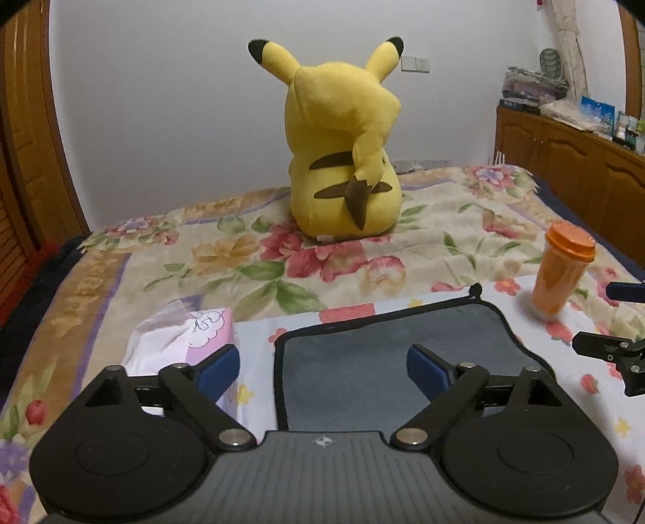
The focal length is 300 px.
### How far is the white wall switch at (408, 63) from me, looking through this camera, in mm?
1253 mm

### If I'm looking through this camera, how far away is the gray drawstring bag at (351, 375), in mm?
310 mm

